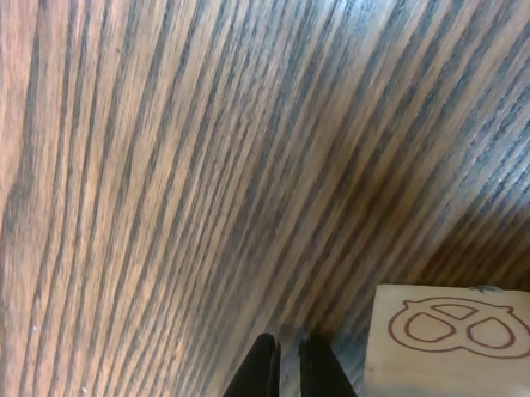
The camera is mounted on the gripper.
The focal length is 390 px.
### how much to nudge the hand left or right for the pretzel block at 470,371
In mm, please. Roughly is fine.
right: 29 mm

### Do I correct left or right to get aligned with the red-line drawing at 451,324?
right

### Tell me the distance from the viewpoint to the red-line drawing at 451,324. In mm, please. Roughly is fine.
69 mm

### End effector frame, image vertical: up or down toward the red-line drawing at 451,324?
up

